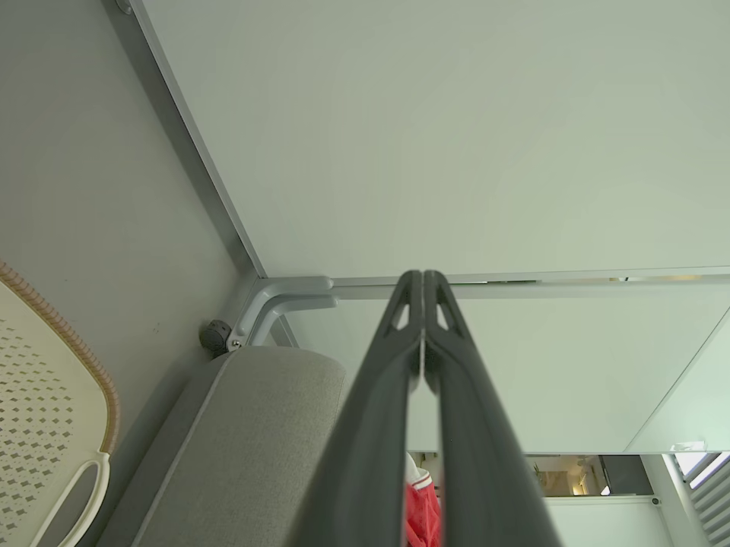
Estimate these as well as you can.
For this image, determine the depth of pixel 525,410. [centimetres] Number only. 120.6
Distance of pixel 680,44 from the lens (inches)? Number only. 18.7
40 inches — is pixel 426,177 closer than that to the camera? Yes.
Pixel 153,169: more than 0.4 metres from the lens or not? Yes.
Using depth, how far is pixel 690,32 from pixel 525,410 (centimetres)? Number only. 110.5
